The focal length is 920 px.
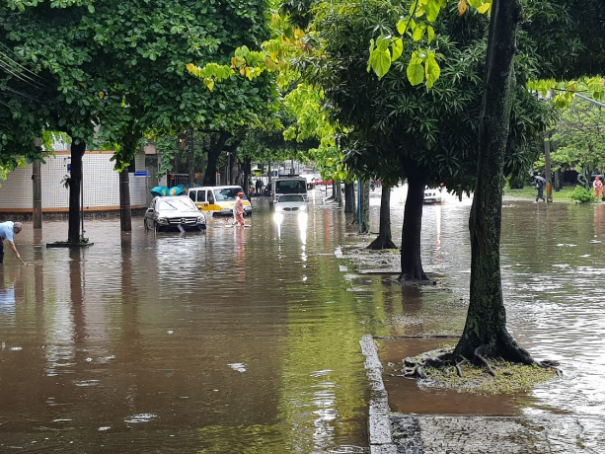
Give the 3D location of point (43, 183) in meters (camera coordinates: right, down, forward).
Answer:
(-12.91, -2.19, 46.06)

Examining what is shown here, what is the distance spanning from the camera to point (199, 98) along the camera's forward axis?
21.2 meters

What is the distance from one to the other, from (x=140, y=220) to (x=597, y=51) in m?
34.1

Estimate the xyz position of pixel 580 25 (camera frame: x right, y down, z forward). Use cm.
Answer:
(413, -299, 1360)

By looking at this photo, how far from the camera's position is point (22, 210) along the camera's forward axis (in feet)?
150

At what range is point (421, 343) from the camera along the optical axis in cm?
1063

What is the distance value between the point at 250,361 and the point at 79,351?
211 centimetres

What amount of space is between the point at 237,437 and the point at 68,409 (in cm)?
176

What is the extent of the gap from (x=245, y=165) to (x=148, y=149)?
731 inches

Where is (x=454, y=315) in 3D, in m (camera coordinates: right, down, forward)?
(2.13, 1.24, 12.86)

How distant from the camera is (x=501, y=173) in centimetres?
923

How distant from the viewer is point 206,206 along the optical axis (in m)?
48.7

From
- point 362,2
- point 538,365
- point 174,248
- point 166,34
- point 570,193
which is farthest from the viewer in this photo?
point 570,193

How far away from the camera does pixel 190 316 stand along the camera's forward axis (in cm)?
1316

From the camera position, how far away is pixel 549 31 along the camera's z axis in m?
13.5

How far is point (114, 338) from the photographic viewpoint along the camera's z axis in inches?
451

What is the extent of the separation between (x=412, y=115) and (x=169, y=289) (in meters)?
5.66

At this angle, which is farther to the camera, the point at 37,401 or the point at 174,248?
the point at 174,248

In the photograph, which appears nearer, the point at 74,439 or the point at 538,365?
the point at 74,439

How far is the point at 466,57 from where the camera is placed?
1363cm

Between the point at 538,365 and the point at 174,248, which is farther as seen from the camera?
the point at 174,248

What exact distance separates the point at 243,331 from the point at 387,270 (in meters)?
7.16

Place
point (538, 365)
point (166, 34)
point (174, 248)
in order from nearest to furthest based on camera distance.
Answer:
point (538, 365) < point (166, 34) < point (174, 248)
